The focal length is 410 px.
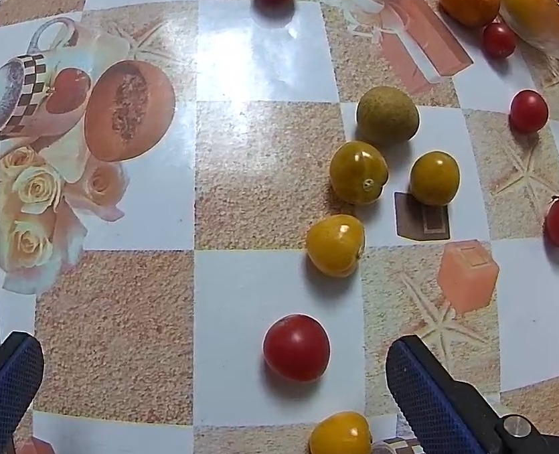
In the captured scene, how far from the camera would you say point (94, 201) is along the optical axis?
0.155m

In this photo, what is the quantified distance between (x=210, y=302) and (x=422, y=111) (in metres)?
0.129

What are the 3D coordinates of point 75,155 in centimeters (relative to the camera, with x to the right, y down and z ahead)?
(-8.7, -3.1, 16.0)

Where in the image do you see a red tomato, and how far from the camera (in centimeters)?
[296, 346], 13.2 centimeters

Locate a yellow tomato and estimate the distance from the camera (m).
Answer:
[339, 439], 0.125 m

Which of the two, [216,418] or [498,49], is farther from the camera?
[498,49]

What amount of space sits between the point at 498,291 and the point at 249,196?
0.382ft

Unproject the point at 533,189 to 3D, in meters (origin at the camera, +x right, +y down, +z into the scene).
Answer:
(0.130, -0.018, 0.180)

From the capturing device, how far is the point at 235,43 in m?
0.184

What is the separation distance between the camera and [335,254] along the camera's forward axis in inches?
5.59

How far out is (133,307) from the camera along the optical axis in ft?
0.478

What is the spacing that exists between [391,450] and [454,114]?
6.00 inches

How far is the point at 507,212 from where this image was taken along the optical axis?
0.174m

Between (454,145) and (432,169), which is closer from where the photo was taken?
(432,169)

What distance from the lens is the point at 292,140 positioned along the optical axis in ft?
0.563

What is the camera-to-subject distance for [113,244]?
15.1 cm

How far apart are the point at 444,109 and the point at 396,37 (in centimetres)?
4.6

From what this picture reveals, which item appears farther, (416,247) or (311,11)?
(311,11)

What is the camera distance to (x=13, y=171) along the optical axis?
15.5 cm
